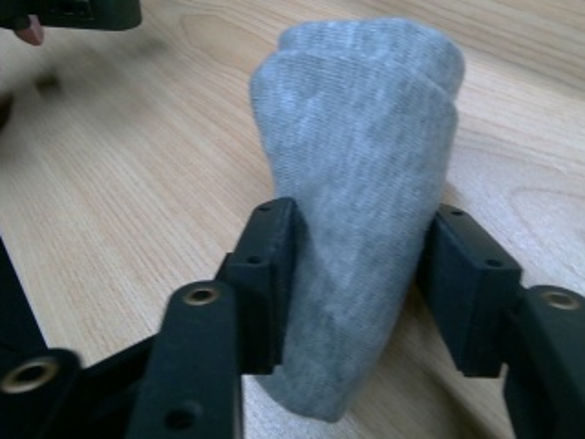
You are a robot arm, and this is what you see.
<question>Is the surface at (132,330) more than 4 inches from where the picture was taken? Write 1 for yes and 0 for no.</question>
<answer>1</answer>
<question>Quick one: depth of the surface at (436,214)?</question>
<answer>9 centimeters</answer>
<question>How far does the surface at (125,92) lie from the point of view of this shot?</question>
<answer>21 centimeters</answer>
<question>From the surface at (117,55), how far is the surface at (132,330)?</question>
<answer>17 centimeters</answer>
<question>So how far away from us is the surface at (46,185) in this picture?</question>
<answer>20 centimeters</answer>
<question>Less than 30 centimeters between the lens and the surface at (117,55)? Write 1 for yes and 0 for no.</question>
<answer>1</answer>
